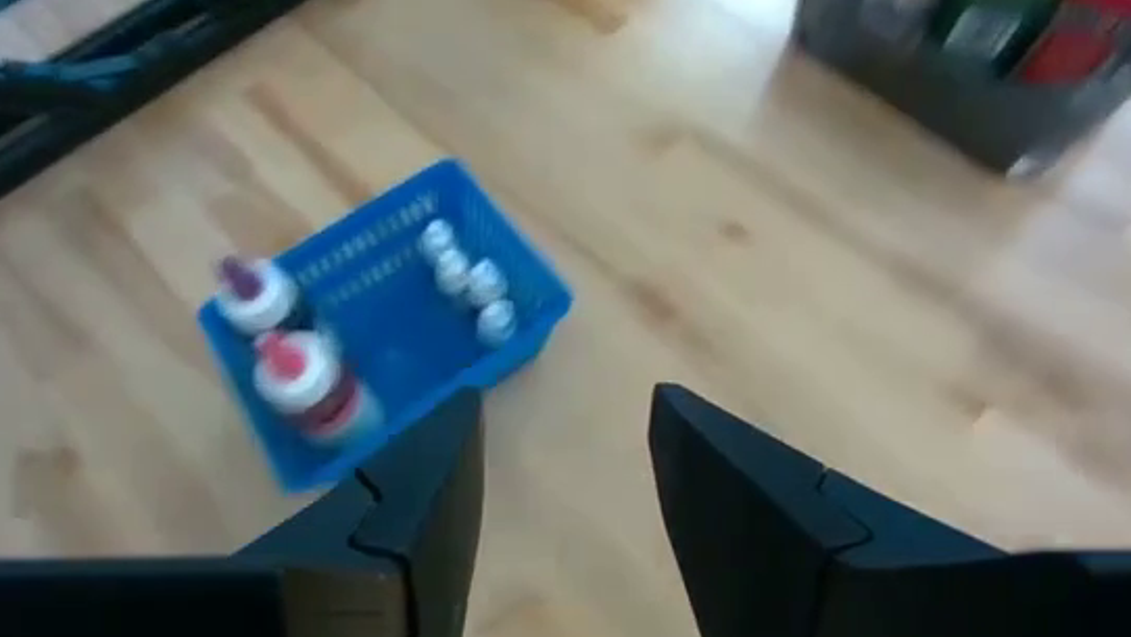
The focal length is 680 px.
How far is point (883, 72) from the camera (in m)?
0.411
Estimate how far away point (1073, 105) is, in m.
0.333
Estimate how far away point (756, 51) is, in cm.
45.8
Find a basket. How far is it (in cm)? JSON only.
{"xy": [418, 358], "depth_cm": 37.3}
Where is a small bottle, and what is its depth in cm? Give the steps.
Position in the image: (309, 385)
Opposite edges: (282, 415), (341, 364)
Span in pixels = sqrt((341 - 282)^2 + (415 - 364)^2) = 78 px
Physical span ≈ 3.0 cm
Distance from the camera = focal length * physical span / span in pixels = 680 * 3.0 / 78 = 26.2 cm
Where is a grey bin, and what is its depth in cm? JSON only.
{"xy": [1011, 122], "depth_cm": 36.2}
